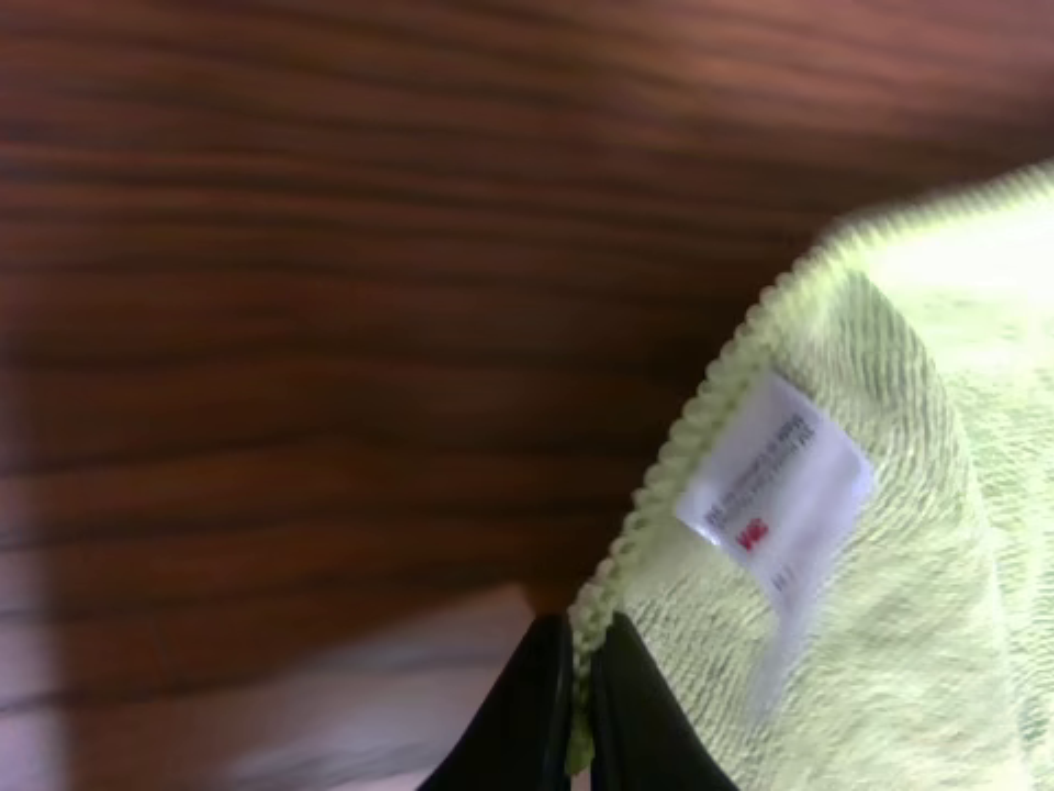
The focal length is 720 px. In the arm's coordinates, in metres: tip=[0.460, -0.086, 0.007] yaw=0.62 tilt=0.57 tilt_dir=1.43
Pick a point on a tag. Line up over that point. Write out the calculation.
Tag: at (778, 491)
Spot straight below the gripper: (527, 609)
Offset right in the picture ≈ 0.042 m
Offset up in the picture ≈ 0.017 m
Picture right, in the arm's axes = (cos(yaw), sin(yaw)) = (cos(0.62), sin(0.62)) = (0.814, 0.581)
Picture up, in the arm's axes = (-sin(yaw), cos(yaw)) = (-0.581, 0.814)
Move = offset right × picture right + offset up × picture up = 0.042 × (0.814, 0.581) + 0.017 × (-0.581, 0.814) = (0.024, 0.038) m
Goal = tip + move = (0.460, -0.086) + (0.024, 0.038) = (0.484, -0.048) m
Distance to move = √(0.024² + 0.038²) = 0.045 m
Lined up before moving (within 0.02 m)? 0.045 ≥ 0.02, so no
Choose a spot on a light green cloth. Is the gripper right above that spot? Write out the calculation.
Light green cloth: at (1017, 326)
Spot straight below the gripper: (527, 609)
Offset right in the picture ≈ 0.104 m
Offset up in the picture ≈ 0.046 m
Picture right, in the arm's axes = (cos(yaw), sin(yaw)) = (cos(0.62), sin(0.62)) = (0.814, 0.581)
Picture up, in the arm's axes = (-sin(yaw), cos(yaw)) = (-0.581, 0.814)
Move = offset right × picture right + offset up × picture up = 0.104 × (0.814, 0.581) + 0.046 × (-0.581, 0.814) = (0.058, 0.098) m
Goal = tip + move = (0.460, -0.086) + (0.058, 0.098) = (0.518, 0.012) m
Distance to move = √(0.058² + 0.098²) = 0.114 m
Lined up (within 0.02 m)? 0.114 ≥ 0.02, so no
